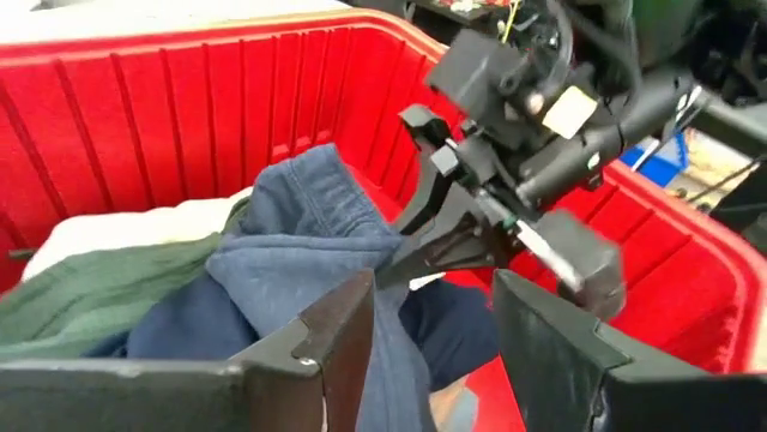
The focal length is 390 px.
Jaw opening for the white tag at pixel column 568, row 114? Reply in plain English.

I'd put it at 2.2 cm.

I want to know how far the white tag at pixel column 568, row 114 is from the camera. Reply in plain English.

I'd say 17.8 cm.

